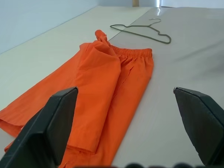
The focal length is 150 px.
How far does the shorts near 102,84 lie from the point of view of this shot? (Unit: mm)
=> Somewhere near 309 mm.
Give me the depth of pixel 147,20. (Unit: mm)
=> Looks like 641 mm.
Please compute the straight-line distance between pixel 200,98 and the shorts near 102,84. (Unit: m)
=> Around 0.244 m.
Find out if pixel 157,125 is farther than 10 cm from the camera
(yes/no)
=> yes
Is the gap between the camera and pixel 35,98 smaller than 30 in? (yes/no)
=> yes
